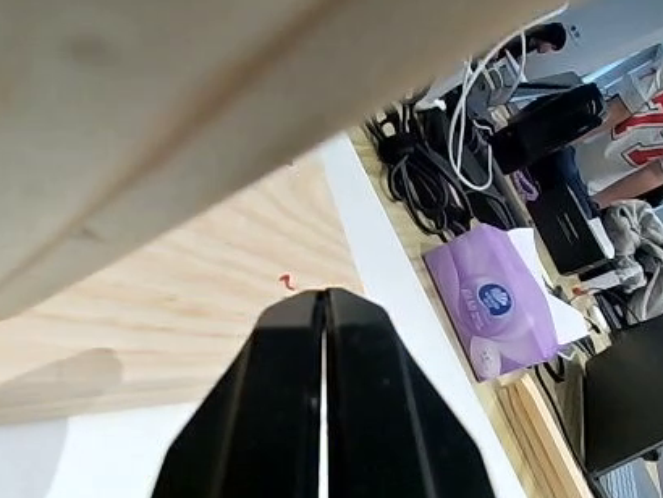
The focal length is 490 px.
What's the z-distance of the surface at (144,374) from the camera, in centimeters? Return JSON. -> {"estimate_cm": 16.0}
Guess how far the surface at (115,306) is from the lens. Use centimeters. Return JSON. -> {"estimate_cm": 16.3}
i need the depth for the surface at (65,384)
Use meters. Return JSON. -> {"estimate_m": 0.140}
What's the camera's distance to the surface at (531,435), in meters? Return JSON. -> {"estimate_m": 0.416}
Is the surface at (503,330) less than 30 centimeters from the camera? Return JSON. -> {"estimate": false}
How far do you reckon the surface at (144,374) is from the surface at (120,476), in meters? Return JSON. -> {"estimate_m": 0.032}
